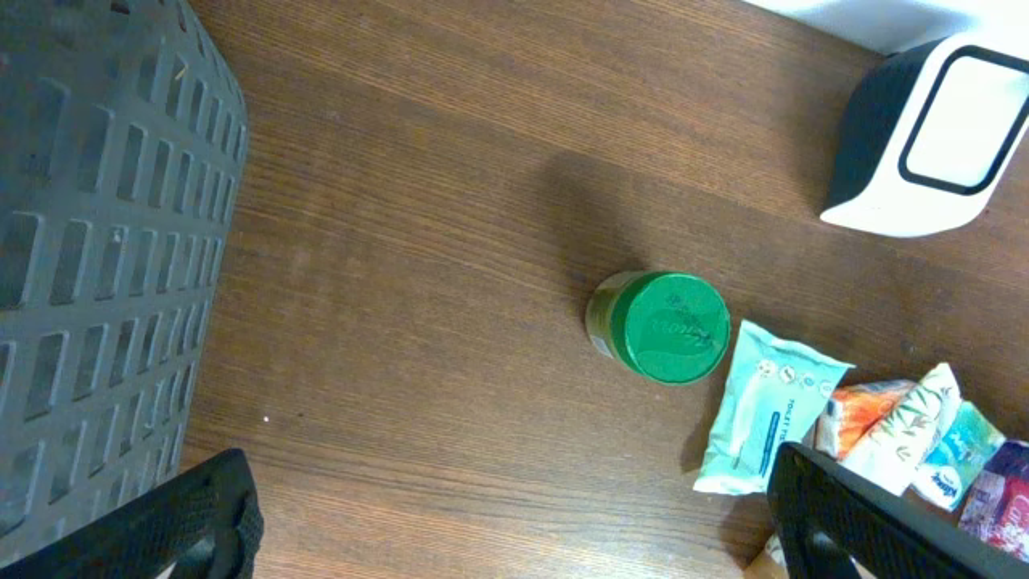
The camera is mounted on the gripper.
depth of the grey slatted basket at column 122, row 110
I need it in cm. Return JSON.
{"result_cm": 17.7}
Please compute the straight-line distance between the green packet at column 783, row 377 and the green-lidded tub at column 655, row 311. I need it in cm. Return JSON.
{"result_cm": 14.7}
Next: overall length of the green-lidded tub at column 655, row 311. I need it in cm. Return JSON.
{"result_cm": 9.1}
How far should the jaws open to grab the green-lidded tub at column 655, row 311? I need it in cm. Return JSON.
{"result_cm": 6.2}
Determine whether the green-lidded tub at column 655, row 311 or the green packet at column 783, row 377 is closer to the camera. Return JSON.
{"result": "green-lidded tub"}
